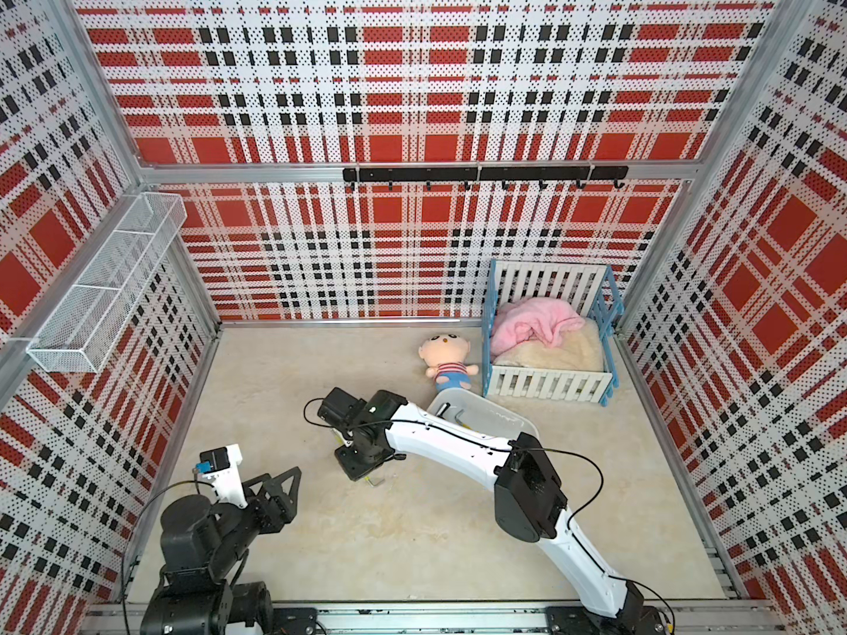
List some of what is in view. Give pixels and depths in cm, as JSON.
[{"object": "blue white toy crib", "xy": [548, 328], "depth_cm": 101.5}, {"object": "pink fleece blanket", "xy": [518, 318], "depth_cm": 101.9}, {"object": "cream fluffy blanket", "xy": [582, 350], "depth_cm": 105.9}, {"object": "white wire mesh shelf", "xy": [78, 336], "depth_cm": 69.5}, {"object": "plush doll pink head", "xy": [444, 355], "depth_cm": 106.8}]
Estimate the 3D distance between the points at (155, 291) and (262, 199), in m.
0.33
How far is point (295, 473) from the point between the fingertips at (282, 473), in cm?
4.0
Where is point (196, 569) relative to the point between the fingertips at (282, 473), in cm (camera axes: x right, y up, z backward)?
-4.4, -6.0, 20.7
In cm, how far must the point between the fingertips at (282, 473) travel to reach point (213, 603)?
23.6
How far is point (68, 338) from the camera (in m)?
0.69
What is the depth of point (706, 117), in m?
0.85
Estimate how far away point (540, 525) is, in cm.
56.1
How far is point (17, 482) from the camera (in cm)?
63.6
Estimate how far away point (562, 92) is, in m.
0.82
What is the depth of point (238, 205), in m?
1.00
